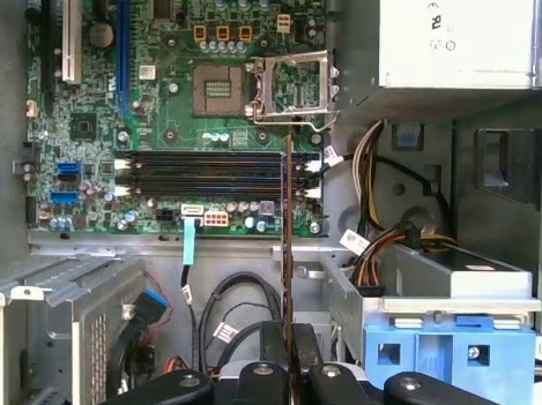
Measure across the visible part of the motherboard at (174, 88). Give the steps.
True span ≈ 24.7 cm
Edge pixels: (28, 82), (331, 95)
Span in pixels = √((331 - 28)² + (95 - 82)²) = 303 px
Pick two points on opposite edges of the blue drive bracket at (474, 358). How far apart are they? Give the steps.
True span ≈ 8.2 cm
Edge pixels: (366, 340), (533, 369)
Span in pixels = √((533 - 366)² + (369 - 340)²) = 169 px
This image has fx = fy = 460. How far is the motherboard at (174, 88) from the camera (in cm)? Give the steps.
Depth = focal length · true span / span in pixels = 460 · 24.7 / 303 = 37.5 cm
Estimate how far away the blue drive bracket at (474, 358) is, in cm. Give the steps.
Depth = focal length · true span / span in pixels = 460 · 8.2 / 169 = 22.3 cm
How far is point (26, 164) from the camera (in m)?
0.367
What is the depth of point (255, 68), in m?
0.364
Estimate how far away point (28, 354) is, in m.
0.392
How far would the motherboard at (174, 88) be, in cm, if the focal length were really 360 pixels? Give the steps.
Depth = focal length · true span / span in pixels = 360 · 24.7 / 303 = 29.3 cm
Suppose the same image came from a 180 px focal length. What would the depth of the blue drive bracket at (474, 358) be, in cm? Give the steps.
Depth = focal length · true span / span in pixels = 180 · 8.2 / 169 = 8.7 cm
